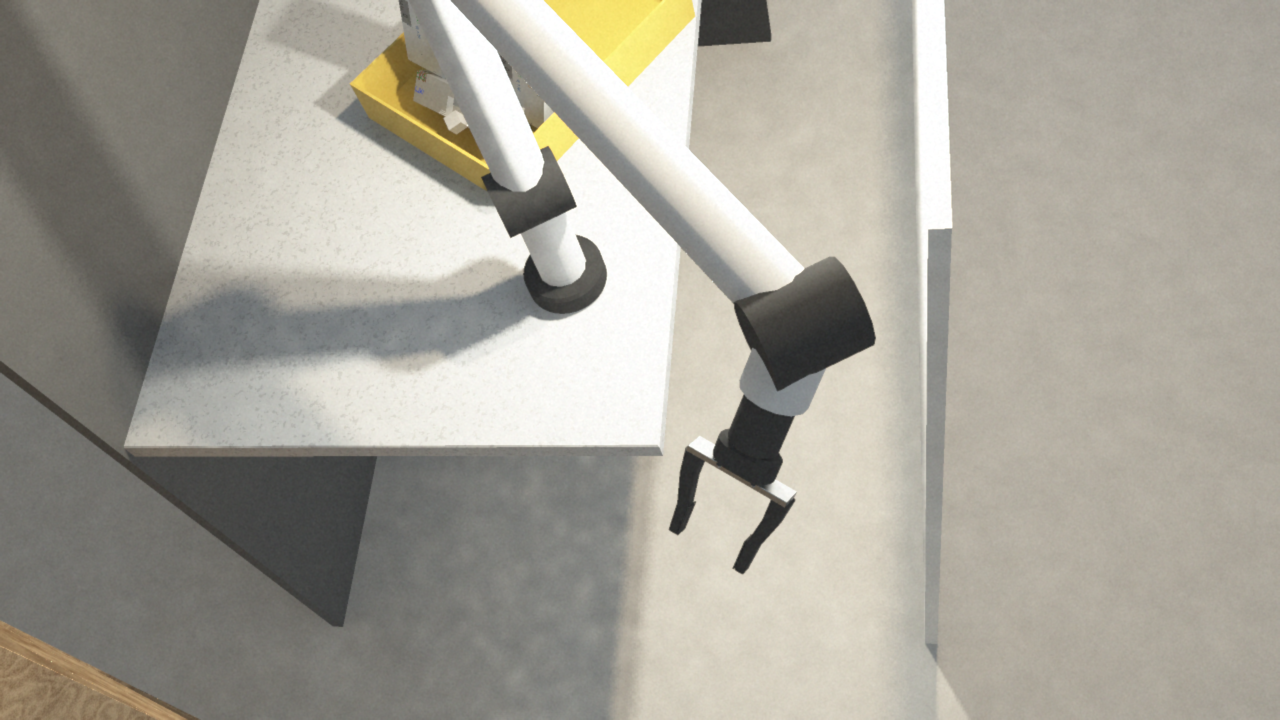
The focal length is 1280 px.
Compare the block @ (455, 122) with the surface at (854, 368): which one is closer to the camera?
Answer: the block @ (455, 122)
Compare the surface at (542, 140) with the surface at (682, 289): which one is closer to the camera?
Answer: the surface at (542, 140)
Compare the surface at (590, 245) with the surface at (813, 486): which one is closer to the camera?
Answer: the surface at (590, 245)
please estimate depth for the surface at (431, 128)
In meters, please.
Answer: 1.84 m
